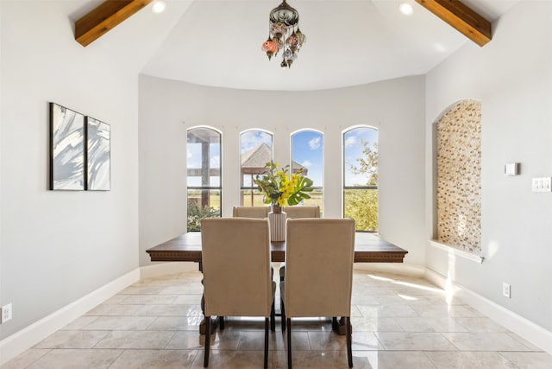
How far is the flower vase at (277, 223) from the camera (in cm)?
279.5
